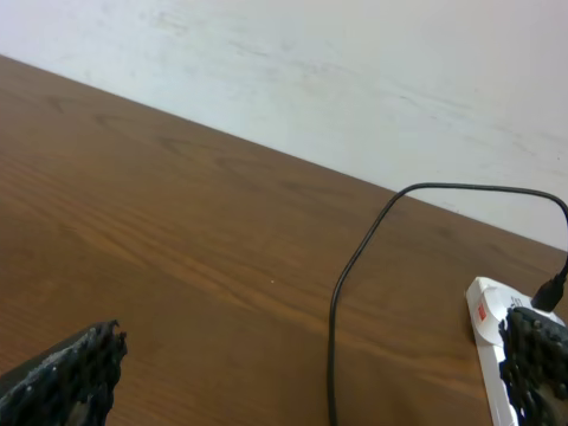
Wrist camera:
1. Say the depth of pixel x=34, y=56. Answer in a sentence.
Seen from the camera, pixel x=34, y=56 lies at a depth of 69.8 centimeters.
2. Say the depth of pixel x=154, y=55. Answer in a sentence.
Seen from the camera, pixel x=154, y=55 lies at a depth of 63.1 centimeters.
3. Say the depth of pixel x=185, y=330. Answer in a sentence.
Seen from the camera, pixel x=185, y=330 lies at a depth of 29.9 centimeters.
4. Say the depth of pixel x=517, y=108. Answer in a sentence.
Seen from the camera, pixel x=517, y=108 lies at a depth of 51.2 centimeters.
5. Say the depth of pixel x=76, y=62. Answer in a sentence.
Seen from the camera, pixel x=76, y=62 lies at a depth of 67.8 centimeters.
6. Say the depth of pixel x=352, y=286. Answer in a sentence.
Seen from the camera, pixel x=352, y=286 lies at a depth of 38.7 centimeters.
